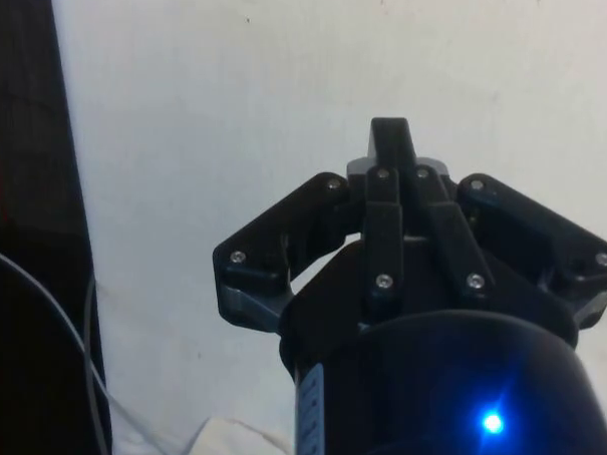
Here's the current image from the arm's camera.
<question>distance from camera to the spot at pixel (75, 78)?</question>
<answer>586 mm.</answer>
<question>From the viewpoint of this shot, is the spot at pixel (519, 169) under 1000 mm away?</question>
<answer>Yes.</answer>
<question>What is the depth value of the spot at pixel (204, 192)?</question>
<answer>635 mm.</answer>
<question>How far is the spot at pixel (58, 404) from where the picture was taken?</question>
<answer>1358 mm.</answer>
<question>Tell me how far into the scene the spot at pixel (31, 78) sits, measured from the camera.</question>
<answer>1460 mm.</answer>
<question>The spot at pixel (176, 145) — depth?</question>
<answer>610 mm.</answer>
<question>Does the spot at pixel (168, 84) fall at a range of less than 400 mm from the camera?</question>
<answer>No.</answer>
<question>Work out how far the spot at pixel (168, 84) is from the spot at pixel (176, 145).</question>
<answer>62 mm.</answer>
